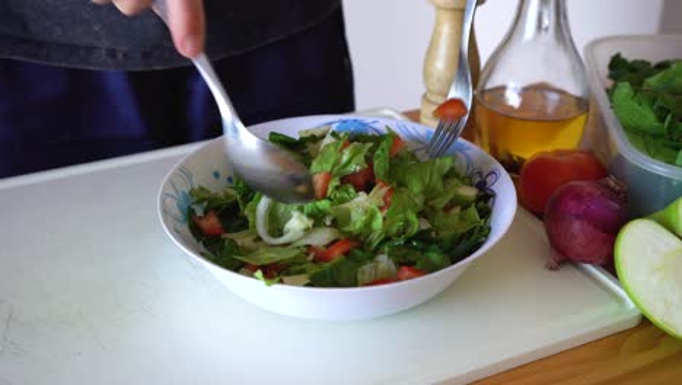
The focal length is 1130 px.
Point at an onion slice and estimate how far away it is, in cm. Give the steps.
Pixel: (289, 226)
Edges: (257, 218), (305, 232)
Apparent size = sqrt((305 - 257)^2 + (232 - 218)^2) = 50 px
Physical size ≈ 3.3 cm
Distance = focal length * physical size / apparent size = 1130 * 3.3 / 50 = 74.6 cm
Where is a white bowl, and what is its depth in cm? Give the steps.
Pixel: (322, 296)
Edges: (162, 223), (509, 223)
Apparent size = 509 - 162 = 347 px
Physical size ≈ 22.7 cm
Distance = focal length * physical size / apparent size = 1130 * 22.7 / 347 = 73.9 cm
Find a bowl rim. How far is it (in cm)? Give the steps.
Pixel: (341, 289)
Edges: (158, 207), (513, 219)
Apparent size = sqrt((513 - 158)^2 + (219 - 207)^2) = 355 px
Physical size ≈ 22.4 cm
Distance = focal length * physical size / apparent size = 1130 * 22.4 / 355 = 71.3 cm
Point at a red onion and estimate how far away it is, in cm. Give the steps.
Pixel: (586, 220)
Edges: (553, 269), (614, 178)
Apparent size = sqrt((614 - 553)^2 + (269 - 178)^2) = 110 px
Physical size ≈ 7.3 cm
Distance = focal length * physical size / apparent size = 1130 * 7.3 / 110 = 75.0 cm
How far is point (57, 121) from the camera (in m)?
0.98
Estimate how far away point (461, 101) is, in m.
0.84
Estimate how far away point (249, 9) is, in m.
0.95
